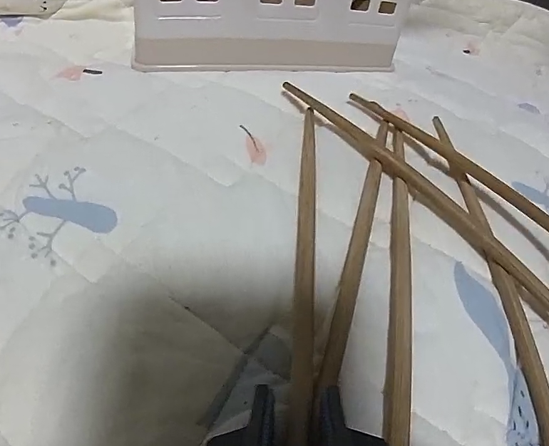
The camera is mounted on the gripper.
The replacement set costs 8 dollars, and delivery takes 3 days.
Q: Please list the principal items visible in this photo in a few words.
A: Wooden chopsticks, white container, patterned quilted cloth, dark gripper
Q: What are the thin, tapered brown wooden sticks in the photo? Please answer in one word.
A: Chopsticks
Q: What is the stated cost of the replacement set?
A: 8 dollars
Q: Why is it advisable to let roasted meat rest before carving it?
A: Resting helps the meat retain its juices when it is carved.
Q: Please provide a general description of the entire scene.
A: Several brown wooden chopsticks lie on a white quilted cloth decorated with blue and pink plant motifs, and some of them cross one another. A white container with openings in its side stands behind them. The dark tips of a gripper are visible at the bottom edge.
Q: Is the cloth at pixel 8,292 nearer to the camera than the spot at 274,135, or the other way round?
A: the cloth at pixel 8,292
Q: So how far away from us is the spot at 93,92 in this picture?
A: approx. 0.245 meters
